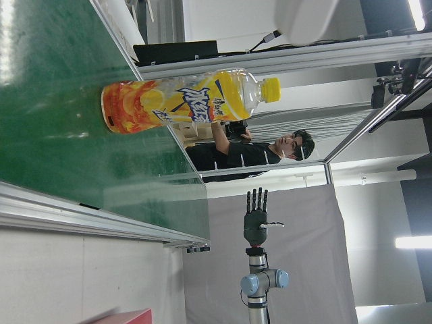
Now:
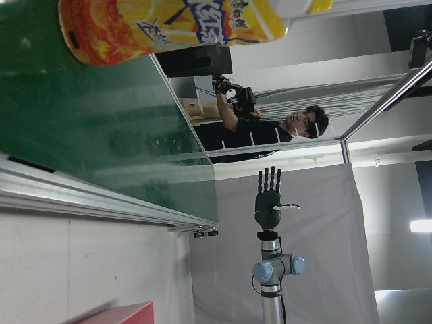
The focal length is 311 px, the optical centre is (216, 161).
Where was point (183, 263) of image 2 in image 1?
[176, 277]
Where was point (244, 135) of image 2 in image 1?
[235, 157]
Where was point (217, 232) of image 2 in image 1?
[208, 248]
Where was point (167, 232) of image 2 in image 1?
[162, 248]
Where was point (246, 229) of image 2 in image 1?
[236, 245]
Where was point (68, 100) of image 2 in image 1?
[106, 160]
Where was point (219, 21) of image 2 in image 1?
[205, 111]
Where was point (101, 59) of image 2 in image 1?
[127, 131]
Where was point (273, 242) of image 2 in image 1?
[259, 258]
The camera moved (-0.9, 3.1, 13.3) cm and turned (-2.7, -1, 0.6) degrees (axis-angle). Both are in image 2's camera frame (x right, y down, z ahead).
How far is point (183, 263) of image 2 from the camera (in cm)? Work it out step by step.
Same point in image 1: (176, 277)
Lens distortion: small
With the camera's turn undone = (176, 277) rotated by (2.7, 1, -0.6) degrees = (183, 261)
Shift in y = 261 - 263 = -2 px, too small to triangulate
Estimated depth ~ 153.1 cm
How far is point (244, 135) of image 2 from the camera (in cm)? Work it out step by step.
Same point in image 1: (235, 157)
Lens distortion: small
With the camera's turn undone = (235, 157) rotated by (2.7, 1, -0.6) degrees = (240, 142)
Shift in y = 142 - 135 = 7 px, too small to triangulate
Estimated depth ~ 193.9 cm
